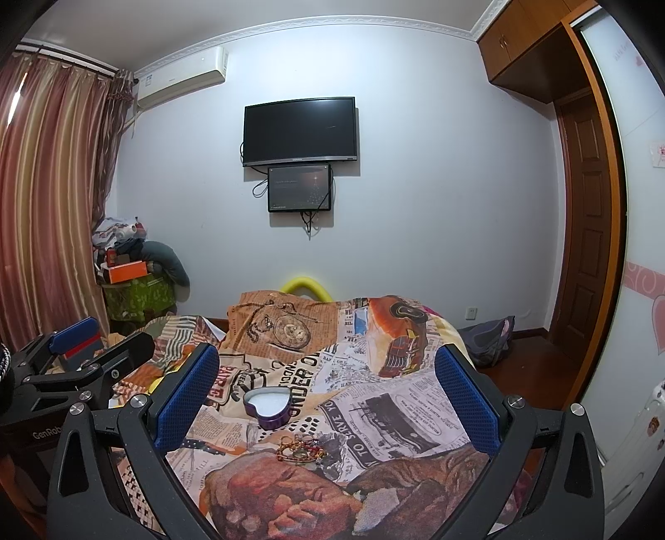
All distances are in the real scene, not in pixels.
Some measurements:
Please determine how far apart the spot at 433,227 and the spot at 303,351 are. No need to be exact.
4 feet.
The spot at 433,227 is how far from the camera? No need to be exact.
5 feet.
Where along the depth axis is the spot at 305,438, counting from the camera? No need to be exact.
1 foot.
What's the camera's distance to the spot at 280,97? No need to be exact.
5 feet.
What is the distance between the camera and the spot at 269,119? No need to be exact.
5 feet.
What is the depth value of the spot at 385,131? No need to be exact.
5 feet.
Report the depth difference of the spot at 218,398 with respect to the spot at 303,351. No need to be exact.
-1 foot.
